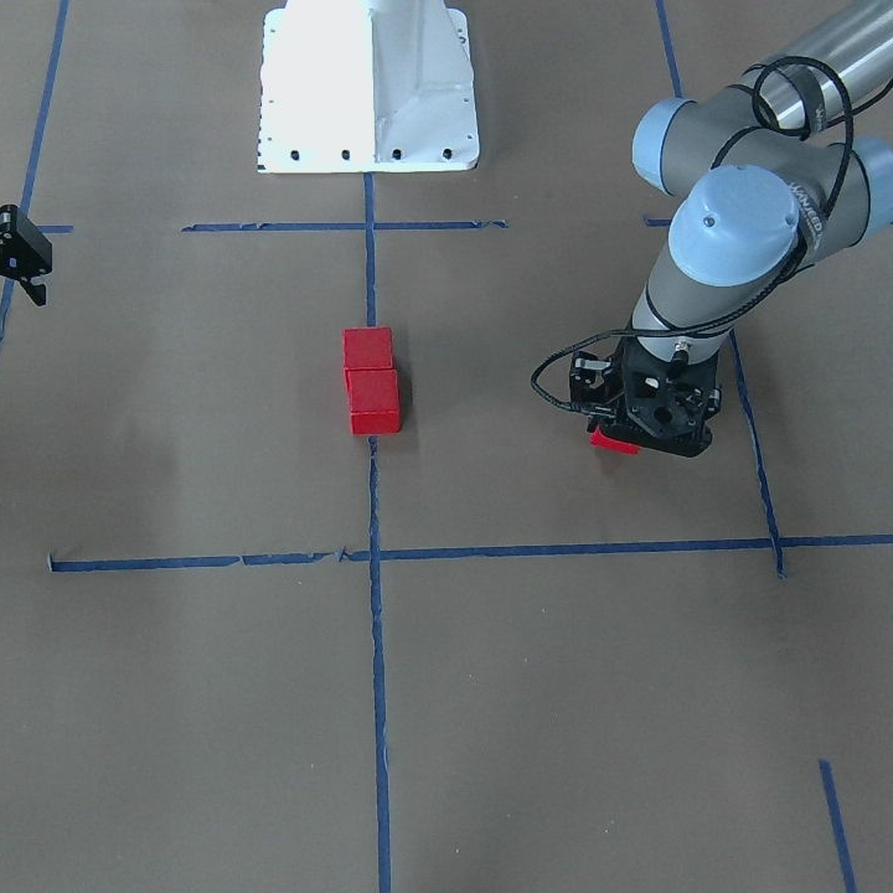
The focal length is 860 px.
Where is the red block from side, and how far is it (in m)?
(364, 347), 0.872 m
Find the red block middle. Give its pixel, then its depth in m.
(375, 397), 0.848 m
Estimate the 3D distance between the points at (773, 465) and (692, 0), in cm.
70.0
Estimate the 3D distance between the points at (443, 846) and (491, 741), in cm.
9.7
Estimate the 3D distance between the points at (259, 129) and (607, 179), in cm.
42.6
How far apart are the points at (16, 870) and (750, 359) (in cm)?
86.5
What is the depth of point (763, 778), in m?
0.76
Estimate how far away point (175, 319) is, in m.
0.94
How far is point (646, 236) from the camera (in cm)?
101.3
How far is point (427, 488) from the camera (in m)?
0.87
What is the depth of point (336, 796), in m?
0.75
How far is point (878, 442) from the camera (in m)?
0.92
